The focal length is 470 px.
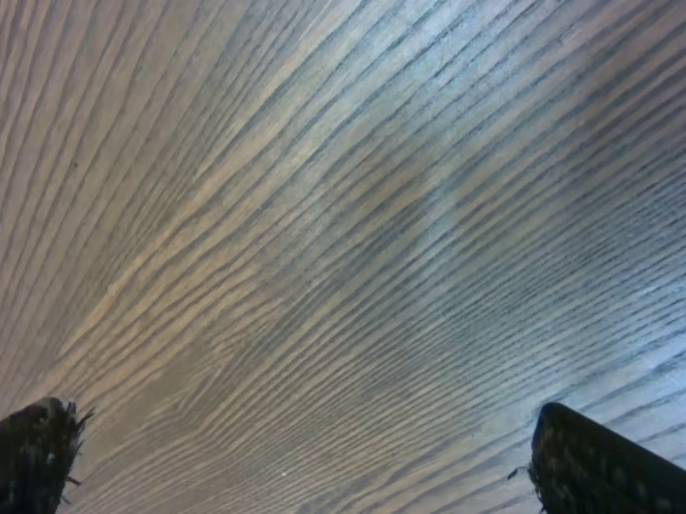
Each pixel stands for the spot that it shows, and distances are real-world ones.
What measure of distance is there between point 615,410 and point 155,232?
0.699 feet

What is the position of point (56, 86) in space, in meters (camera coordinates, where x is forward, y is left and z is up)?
(0.211, 0.137, 0.082)

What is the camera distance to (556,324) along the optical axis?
0.178 metres

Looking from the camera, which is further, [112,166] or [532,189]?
[112,166]

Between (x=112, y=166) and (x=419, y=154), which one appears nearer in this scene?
(x=419, y=154)

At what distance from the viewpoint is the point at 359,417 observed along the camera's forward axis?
225 millimetres

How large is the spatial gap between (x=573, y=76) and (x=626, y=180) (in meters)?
0.038

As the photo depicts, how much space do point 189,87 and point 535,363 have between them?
17.9cm

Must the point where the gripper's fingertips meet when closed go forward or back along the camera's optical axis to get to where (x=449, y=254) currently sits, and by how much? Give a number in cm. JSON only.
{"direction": "forward", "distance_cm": 8.7}

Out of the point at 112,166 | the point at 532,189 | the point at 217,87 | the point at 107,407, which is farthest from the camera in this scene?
the point at 107,407

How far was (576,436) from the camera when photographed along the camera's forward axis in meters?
0.085

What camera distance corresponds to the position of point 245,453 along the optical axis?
0.858 ft

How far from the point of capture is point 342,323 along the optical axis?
208mm

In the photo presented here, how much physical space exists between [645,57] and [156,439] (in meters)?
0.305

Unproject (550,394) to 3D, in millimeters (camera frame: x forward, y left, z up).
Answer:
(189, -82, -55)

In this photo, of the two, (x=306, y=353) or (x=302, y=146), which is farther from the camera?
(x=306, y=353)

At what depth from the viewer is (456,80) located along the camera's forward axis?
0.520 feet

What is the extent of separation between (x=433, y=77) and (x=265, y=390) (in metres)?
0.168

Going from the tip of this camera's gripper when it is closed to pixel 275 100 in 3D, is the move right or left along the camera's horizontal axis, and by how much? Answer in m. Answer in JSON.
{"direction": "left", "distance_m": 0.020}

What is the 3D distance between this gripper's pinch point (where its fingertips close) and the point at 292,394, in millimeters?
144

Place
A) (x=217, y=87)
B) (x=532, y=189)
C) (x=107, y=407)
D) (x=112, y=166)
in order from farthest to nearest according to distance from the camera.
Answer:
(x=107, y=407) > (x=112, y=166) > (x=217, y=87) > (x=532, y=189)

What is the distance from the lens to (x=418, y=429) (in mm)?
216

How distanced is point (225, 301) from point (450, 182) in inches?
4.79

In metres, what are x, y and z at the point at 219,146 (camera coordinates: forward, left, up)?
(0.195, 0.053, 0.047)

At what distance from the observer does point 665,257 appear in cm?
15.9

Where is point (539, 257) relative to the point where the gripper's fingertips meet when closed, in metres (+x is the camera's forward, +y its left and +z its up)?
(0.077, -0.077, 0.034)

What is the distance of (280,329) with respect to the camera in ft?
0.723
